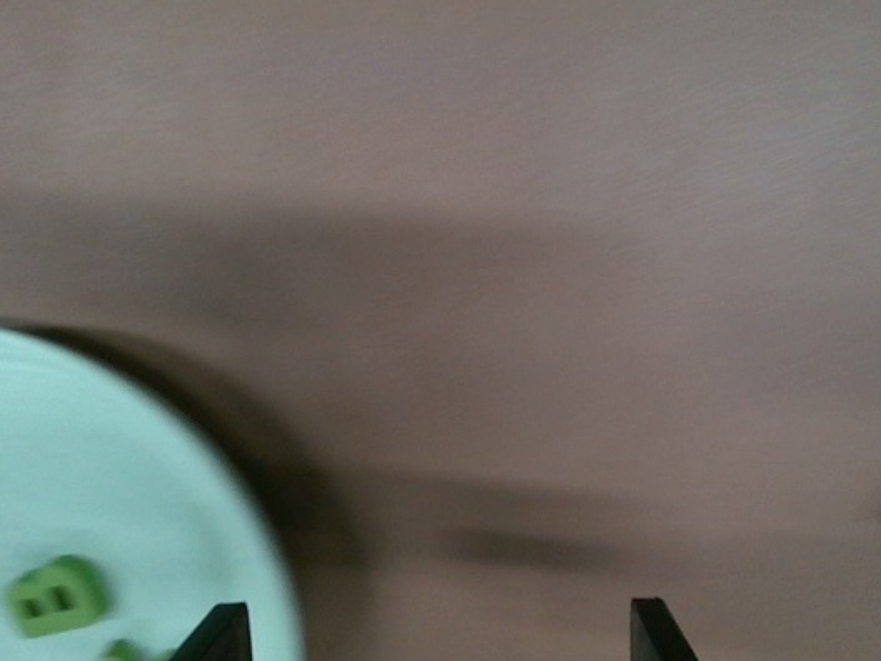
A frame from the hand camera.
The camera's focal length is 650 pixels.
How wide does the hand have to open to take the green N-shaped letter at column 59, row 596?
Answer: 3.2 centimetres.
